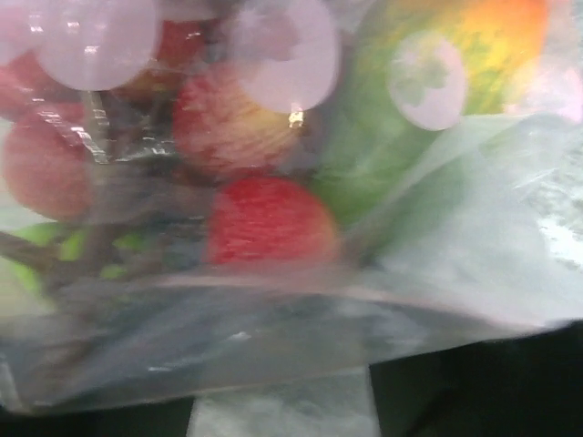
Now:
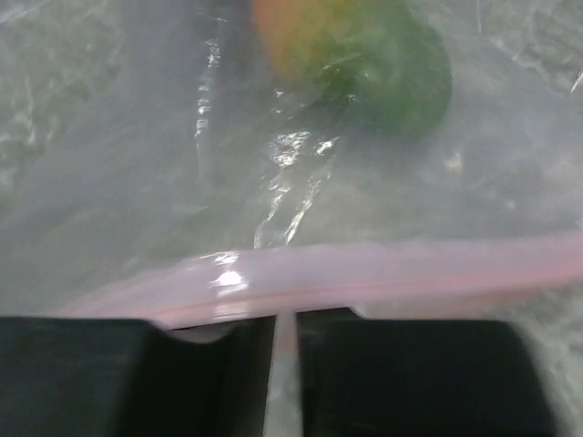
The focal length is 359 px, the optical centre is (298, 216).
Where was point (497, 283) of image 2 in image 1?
out of view
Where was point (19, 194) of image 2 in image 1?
out of view
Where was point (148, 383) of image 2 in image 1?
on the gripper
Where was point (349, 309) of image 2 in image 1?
on the gripper
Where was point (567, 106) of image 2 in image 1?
out of view
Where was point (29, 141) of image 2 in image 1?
out of view
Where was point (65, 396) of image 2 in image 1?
on the gripper
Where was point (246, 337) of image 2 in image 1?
on the gripper
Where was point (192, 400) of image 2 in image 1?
on the gripper
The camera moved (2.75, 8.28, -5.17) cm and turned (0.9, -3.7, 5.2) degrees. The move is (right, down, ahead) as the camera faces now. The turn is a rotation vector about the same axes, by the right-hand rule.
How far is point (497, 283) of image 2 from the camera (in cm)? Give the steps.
Match in image 1: out of view, so can't triangulate
Estimated depth ≈ 18.4 cm
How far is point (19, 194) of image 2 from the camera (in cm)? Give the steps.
Match in image 1: out of view, so can't triangulate
Estimated depth ≈ 21.6 cm
